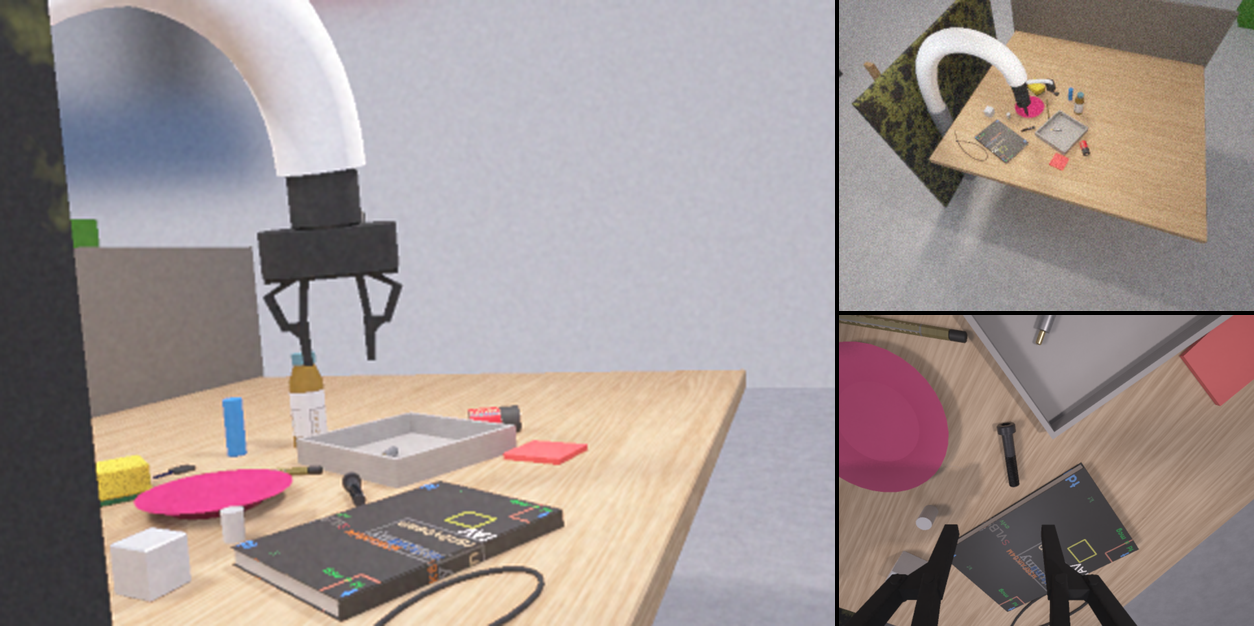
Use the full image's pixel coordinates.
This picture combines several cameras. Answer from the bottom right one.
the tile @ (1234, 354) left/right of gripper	right
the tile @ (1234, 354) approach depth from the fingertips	133mm
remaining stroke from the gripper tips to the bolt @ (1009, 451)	112mm
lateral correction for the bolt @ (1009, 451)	3mm right
